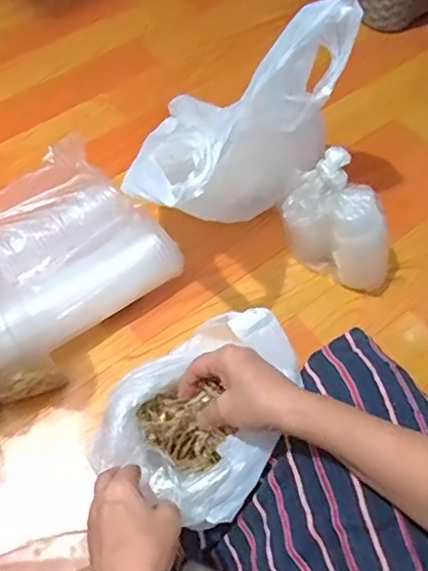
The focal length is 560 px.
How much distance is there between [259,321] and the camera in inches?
20.62

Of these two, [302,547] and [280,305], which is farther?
[280,305]

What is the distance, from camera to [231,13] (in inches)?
38.85

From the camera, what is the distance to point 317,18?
0.542 metres

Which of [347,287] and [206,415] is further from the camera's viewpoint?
[347,287]

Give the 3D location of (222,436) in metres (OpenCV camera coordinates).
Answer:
(0.008, 0.140, 0.517)

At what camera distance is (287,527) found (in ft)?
1.541

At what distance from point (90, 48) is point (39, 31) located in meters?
0.115

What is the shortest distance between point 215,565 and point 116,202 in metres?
0.414

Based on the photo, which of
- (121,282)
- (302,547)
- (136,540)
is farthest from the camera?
(121,282)

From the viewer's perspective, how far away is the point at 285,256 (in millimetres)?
726

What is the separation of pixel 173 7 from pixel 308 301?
2.106 feet

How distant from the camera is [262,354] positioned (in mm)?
514

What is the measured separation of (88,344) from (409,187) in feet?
1.609

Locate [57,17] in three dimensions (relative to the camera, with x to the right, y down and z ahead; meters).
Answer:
(-0.294, -0.503, 1.037)

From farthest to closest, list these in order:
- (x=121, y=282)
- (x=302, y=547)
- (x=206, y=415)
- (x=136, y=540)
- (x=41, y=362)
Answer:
(x=121, y=282) → (x=41, y=362) → (x=206, y=415) → (x=302, y=547) → (x=136, y=540)

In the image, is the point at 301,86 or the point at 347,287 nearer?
the point at 301,86

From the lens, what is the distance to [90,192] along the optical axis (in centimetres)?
67.0

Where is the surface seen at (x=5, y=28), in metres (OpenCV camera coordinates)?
(-0.379, -0.465, 1.001)

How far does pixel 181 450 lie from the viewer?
1.838ft

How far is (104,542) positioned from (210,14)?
90.1 cm

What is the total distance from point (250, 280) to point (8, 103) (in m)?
0.515

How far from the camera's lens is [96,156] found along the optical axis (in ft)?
2.682
